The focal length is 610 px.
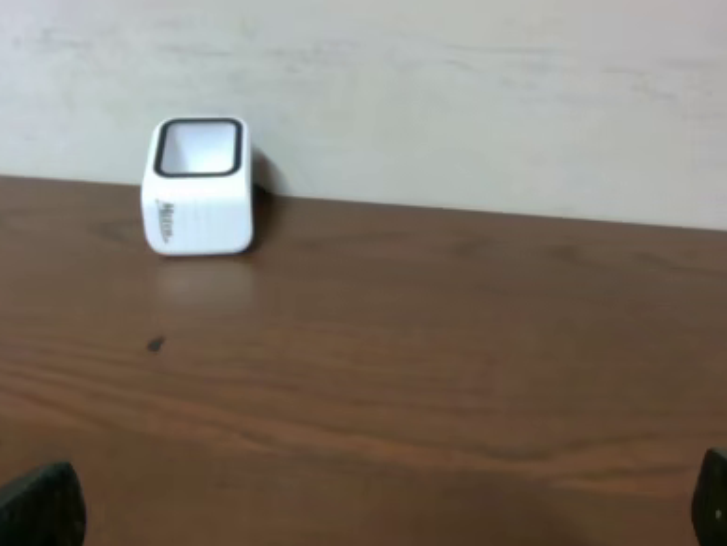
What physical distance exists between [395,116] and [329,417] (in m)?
0.324

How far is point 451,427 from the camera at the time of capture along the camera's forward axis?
338 mm

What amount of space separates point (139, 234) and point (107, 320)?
5.41 inches

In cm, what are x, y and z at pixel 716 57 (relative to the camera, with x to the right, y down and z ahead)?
(29.5, -18.0, 50.0)

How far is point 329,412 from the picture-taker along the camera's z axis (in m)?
0.348

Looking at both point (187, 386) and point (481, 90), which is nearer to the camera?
point (187, 386)

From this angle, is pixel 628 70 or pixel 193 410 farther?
pixel 628 70

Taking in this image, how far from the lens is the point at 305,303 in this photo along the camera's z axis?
17.68 inches

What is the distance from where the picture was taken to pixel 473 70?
0.537 meters

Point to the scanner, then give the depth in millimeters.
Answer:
(200, 187), 484 millimeters

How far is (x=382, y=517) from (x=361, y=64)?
0.404 metres

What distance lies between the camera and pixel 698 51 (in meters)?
0.501

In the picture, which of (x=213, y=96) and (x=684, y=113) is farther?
(x=213, y=96)

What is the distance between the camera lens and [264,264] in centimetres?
50.0

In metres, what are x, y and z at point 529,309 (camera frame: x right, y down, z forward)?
(0.123, 0.027, 0.444)

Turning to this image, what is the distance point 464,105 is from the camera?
21.80 inches

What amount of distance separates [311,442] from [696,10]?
0.455 metres

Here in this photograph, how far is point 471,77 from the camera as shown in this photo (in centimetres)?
54.1
